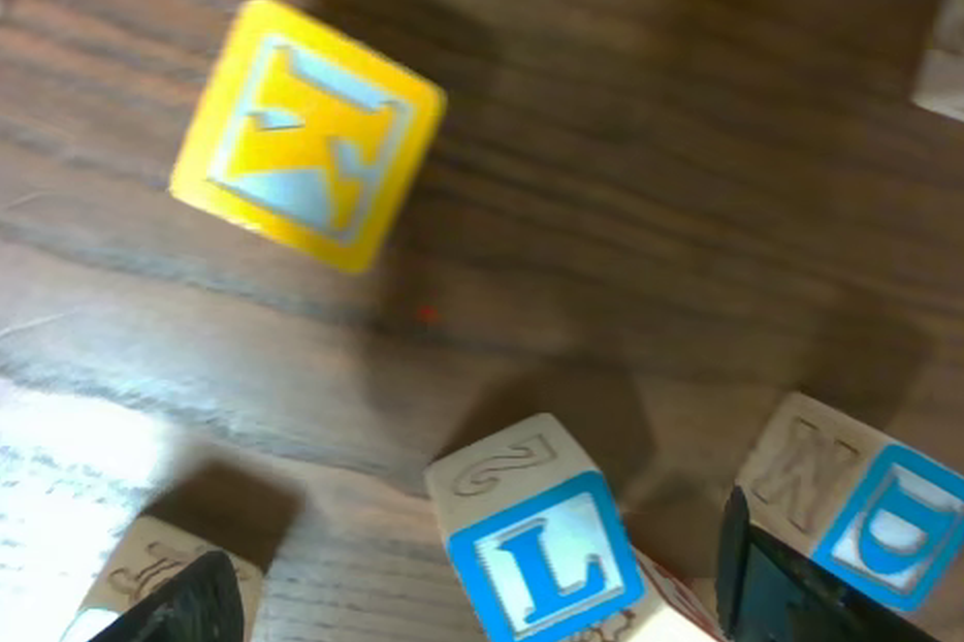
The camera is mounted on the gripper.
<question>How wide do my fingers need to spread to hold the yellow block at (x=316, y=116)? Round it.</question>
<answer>3 cm</answer>
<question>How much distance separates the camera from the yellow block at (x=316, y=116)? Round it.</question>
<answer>10 cm</answer>
